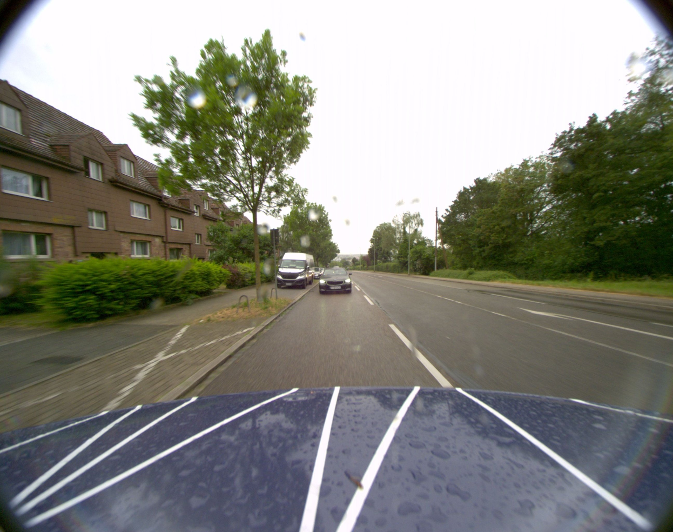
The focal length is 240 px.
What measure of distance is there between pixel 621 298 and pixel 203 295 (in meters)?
19.4

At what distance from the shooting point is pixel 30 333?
5511 millimetres

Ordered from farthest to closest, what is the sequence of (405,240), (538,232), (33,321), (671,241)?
1. (405,240)
2. (538,232)
3. (671,241)
4. (33,321)

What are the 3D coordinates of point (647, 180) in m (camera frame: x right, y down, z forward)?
(21.37, -6.08, 16.28)

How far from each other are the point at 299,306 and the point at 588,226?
24297 millimetres

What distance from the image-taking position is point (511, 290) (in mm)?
15145

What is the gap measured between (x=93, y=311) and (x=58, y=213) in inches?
394

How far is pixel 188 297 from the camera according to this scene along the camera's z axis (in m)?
9.46

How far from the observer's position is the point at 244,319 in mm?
7174

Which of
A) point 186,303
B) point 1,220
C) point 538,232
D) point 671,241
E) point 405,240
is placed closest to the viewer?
point 186,303

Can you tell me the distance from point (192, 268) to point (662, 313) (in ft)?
57.1

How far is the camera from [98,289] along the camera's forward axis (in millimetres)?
5929

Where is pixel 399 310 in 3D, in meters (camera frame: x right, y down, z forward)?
(2.23, 1.51, 8.52)

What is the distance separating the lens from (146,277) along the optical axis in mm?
7334

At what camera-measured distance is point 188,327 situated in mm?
6348

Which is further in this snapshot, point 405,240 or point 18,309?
point 405,240

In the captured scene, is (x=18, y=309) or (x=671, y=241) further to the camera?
(x=671, y=241)

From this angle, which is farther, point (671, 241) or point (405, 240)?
point (405, 240)

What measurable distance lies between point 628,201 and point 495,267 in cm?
1219

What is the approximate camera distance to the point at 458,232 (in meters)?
36.8

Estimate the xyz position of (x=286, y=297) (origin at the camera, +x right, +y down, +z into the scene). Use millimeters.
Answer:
(-2773, 1532, 12723)

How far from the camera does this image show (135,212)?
53.8ft

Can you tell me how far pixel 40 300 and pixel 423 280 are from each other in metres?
25.8
